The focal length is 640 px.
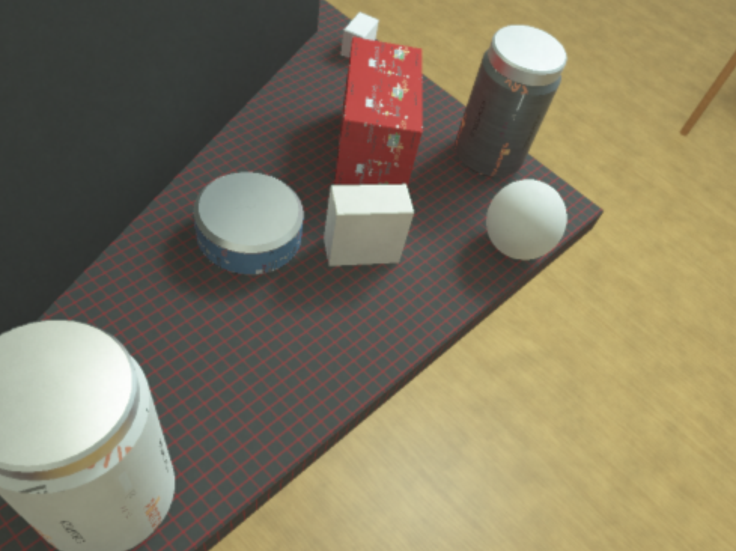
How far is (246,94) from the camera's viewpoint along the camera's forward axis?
0.630 m

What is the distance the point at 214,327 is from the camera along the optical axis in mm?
480

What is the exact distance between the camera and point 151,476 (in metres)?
0.333

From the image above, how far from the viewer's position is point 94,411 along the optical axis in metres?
0.280

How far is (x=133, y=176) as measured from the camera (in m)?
0.506

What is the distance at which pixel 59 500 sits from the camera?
0.284 metres

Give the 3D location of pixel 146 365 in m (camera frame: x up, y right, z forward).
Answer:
(-0.064, -0.158, 0.453)

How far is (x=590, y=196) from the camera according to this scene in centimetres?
192.7

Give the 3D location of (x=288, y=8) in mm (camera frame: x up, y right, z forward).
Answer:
(252, -76, 640)

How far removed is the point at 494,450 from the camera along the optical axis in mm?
1371

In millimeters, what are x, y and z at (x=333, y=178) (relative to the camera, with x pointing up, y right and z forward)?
(87, -32, 596)

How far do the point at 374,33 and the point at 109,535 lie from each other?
564mm

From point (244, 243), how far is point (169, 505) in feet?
0.648

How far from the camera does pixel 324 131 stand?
63.2 cm
